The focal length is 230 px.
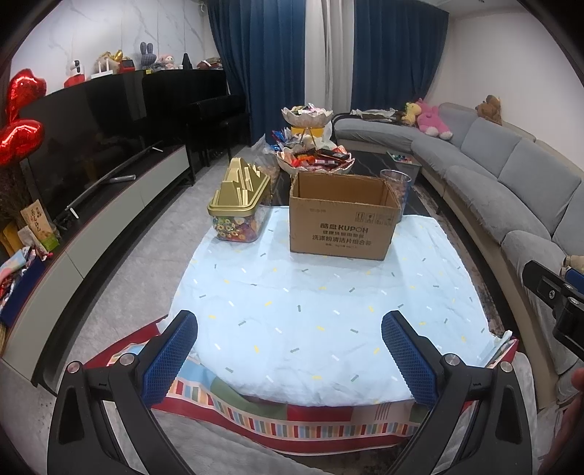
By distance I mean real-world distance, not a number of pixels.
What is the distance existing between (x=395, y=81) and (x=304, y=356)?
3.095 m

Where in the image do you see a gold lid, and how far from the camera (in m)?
[240,204], 0.519 m

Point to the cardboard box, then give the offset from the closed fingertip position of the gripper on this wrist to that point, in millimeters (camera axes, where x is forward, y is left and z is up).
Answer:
(341,216), offset (323, -108, 101)

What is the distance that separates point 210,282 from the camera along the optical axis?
478mm

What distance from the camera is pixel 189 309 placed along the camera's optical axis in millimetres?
423

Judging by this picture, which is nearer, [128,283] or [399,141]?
[128,283]

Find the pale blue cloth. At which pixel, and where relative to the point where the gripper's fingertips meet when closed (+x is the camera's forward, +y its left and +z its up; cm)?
[321,311], offset (29.1, -6.3, -8.7)

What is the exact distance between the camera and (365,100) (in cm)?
225.0

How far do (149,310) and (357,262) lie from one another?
3.126 feet

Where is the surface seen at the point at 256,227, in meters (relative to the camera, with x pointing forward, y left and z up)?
(0.576, 0.087, 0.053)

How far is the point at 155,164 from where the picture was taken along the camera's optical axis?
1.287 metres

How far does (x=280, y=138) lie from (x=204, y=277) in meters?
0.885

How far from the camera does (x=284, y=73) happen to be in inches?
81.73

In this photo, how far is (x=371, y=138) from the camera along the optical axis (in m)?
1.838

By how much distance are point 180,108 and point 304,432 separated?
2098 mm

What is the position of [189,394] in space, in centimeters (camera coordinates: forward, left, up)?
(24.9, 14.3, -21.0)

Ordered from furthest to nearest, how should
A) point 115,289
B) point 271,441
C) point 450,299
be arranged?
point 115,289, point 450,299, point 271,441

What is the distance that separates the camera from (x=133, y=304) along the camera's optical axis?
0.909 m

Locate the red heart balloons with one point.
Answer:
[24,135]

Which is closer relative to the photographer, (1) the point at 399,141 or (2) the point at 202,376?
(2) the point at 202,376

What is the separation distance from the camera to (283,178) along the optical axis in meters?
0.880
